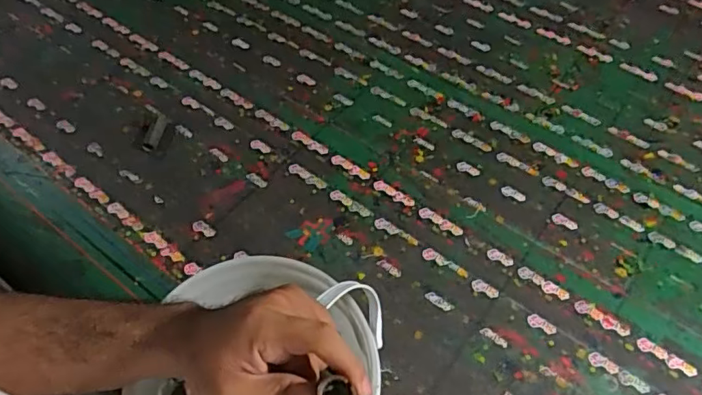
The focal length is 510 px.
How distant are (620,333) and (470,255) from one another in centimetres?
19.8

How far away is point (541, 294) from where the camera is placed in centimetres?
64.7

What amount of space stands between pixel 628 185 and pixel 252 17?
707mm

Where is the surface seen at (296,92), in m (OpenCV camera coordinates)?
(-0.090, -0.173, 0.854)

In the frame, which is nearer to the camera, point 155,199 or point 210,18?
point 155,199

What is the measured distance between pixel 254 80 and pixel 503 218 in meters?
0.46

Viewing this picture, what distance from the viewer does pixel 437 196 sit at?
729 mm

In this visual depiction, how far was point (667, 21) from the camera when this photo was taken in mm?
988

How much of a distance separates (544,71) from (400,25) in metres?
0.27

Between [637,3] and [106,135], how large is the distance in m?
1.02

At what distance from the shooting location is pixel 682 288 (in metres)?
0.65

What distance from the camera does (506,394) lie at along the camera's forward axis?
22.61 inches

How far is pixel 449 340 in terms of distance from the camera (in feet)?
2.00

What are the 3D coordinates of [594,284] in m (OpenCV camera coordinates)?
(0.310, 0.111, 0.656)

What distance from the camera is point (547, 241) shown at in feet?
2.26

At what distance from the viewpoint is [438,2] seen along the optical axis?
101.8 centimetres

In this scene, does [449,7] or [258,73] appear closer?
[258,73]

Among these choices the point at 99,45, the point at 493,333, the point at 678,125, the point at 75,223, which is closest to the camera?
the point at 493,333

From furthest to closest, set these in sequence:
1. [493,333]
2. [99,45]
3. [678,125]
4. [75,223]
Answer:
[99,45]
[678,125]
[75,223]
[493,333]

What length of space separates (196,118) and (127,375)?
523mm

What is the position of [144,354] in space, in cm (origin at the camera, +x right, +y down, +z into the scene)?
(-14.3, 10.9, 35.5)

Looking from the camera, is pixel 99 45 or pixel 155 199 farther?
pixel 99 45

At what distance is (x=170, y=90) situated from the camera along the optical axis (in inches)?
33.74
